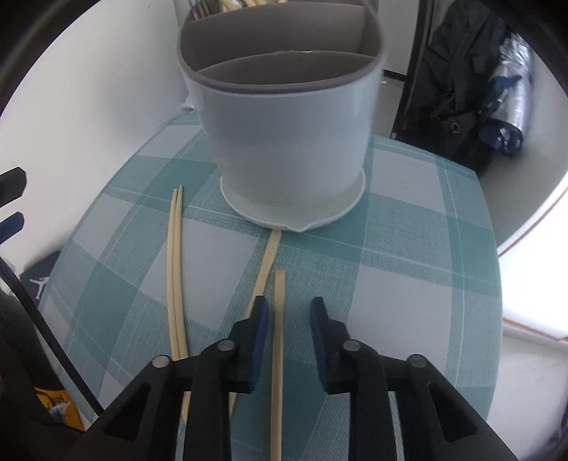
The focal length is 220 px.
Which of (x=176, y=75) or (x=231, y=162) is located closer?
(x=231, y=162)

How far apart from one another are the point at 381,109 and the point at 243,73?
143.7 centimetres

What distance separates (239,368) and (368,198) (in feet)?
0.520

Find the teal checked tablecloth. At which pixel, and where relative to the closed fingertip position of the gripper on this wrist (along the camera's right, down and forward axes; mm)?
(426,248), offset (104, -35, 17)

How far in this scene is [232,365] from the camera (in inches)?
2.78

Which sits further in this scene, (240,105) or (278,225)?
(278,225)

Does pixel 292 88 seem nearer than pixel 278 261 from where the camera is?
Yes

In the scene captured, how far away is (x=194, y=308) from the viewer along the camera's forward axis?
13.1 cm

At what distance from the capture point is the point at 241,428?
0.091 metres

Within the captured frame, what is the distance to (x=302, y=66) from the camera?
7.7cm

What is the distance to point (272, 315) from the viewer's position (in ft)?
0.418

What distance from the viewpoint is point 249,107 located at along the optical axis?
7.5 centimetres

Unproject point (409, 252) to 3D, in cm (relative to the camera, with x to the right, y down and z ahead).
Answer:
(8.8, 0.5, 14.5)

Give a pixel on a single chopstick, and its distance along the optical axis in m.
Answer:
(279, 319), 0.125 m

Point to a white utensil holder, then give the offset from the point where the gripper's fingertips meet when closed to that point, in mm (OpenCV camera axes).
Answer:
(284,142), offset (-4, -84, -38)

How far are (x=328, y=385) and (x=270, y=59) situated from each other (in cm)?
14.1

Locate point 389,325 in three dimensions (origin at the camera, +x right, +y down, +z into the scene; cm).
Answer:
(6.2, 4.9, 12.0)

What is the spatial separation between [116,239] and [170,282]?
9.1 cm

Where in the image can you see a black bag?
(458, 89)

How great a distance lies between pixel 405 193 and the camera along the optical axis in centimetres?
17.6

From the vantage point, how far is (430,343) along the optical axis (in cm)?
11.1
